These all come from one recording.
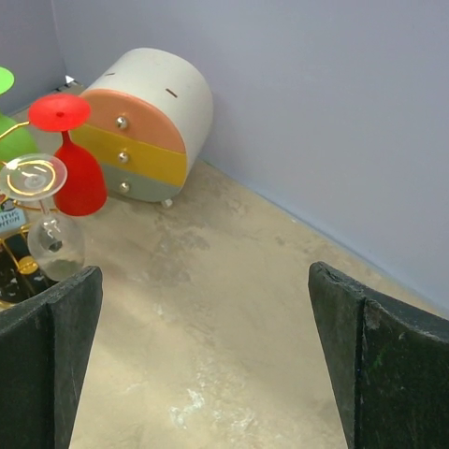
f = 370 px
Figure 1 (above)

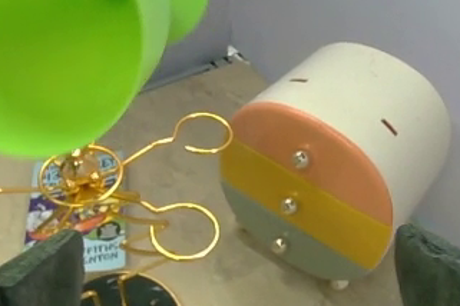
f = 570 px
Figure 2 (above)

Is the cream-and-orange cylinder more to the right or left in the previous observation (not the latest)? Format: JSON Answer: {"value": "left"}
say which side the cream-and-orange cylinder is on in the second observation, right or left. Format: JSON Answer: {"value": "right"}
